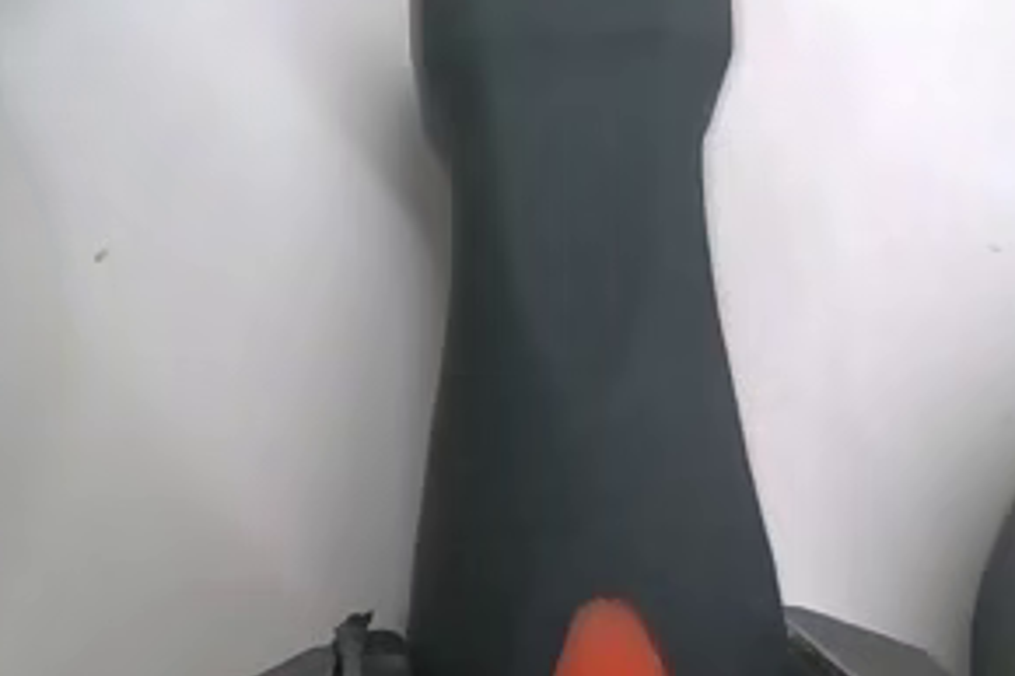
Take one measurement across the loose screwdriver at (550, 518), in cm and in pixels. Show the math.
True size: about 2.1 cm
Edge pixels: (423, 525), (758, 509)
Size in pixels = sqrt((758 - 423)^2 + (525 - 509)^2) = 335 px
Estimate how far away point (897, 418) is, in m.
0.103
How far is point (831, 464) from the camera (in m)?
0.103
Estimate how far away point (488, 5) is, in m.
0.088
